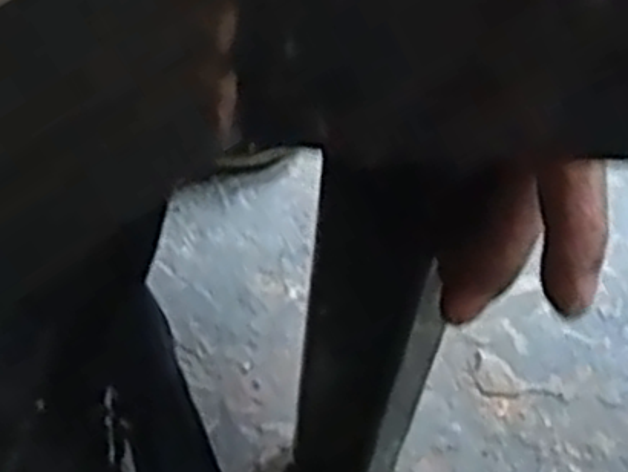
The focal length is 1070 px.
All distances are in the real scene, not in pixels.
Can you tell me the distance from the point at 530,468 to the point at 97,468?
32.7cm

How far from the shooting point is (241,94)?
19.8cm

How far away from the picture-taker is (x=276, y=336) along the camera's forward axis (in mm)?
606

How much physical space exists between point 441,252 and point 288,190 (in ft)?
1.132

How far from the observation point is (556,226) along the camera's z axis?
0.917 ft

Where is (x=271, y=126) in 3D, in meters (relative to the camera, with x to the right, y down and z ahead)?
(-0.008, -0.021, 0.209)

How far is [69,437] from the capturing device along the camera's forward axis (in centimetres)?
30.4

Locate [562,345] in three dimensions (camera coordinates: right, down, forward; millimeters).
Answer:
(145, 64, 618)

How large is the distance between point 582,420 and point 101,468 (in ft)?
1.171

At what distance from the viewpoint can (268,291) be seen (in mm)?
622

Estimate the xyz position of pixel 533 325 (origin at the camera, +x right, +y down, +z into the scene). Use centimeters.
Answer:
(12.9, 5.3, 62.6)

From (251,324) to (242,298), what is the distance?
1.9cm

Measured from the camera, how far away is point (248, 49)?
0.188 metres

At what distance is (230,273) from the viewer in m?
0.629

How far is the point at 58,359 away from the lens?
31.3 cm

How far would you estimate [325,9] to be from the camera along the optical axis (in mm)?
182
